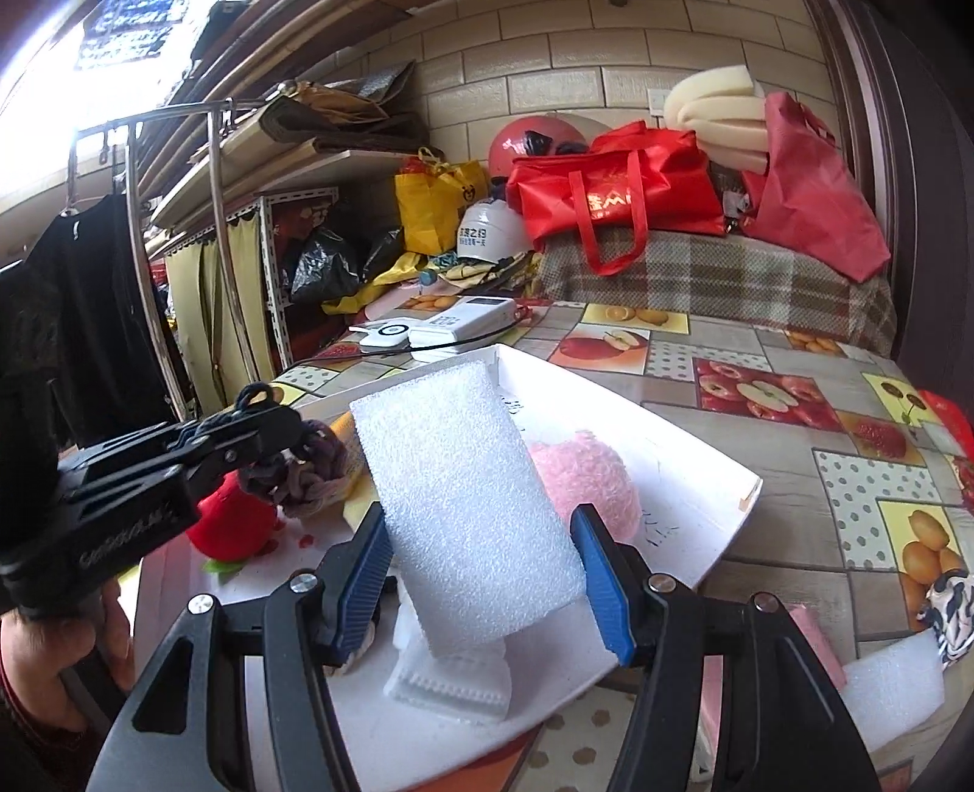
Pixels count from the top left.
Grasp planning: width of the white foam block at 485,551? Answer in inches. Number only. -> 1.9
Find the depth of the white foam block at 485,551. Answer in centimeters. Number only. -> 9.9
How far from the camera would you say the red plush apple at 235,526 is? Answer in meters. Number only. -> 0.162
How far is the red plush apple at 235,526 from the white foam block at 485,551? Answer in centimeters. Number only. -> 14.8
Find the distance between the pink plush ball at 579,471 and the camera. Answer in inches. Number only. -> 6.8
